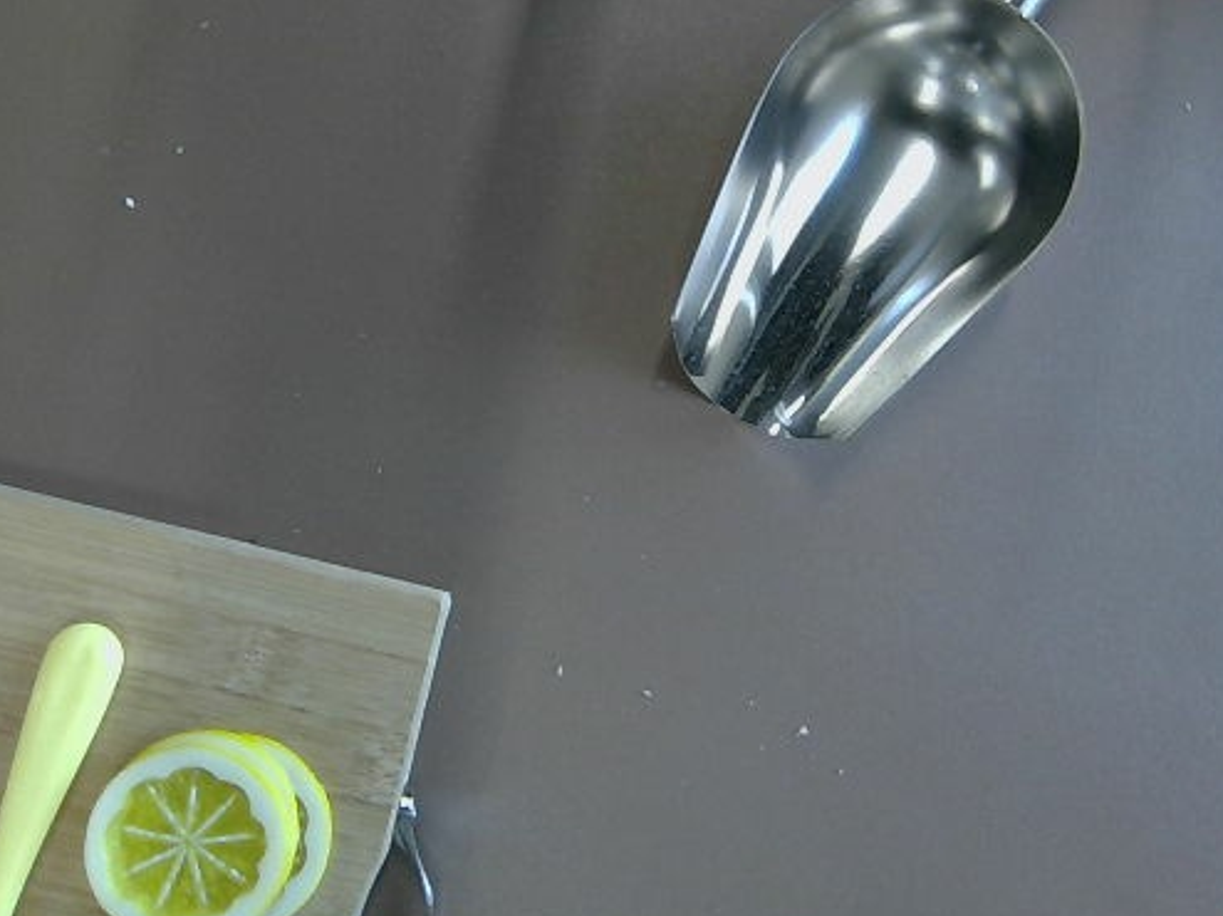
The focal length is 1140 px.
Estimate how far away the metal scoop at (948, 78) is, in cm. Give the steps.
Actual span ≈ 8.5 cm
Opposite edges: (825, 17), (1079, 144)
Span in pixels = √((1079 - 825)² + (144 - 17)²) = 284 px
Depth = focal length · actual span / span in pixels = 1140 · 8.5 / 284 = 34.1 cm
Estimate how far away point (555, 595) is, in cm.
36.9
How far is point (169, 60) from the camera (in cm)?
37.8
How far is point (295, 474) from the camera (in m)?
0.369
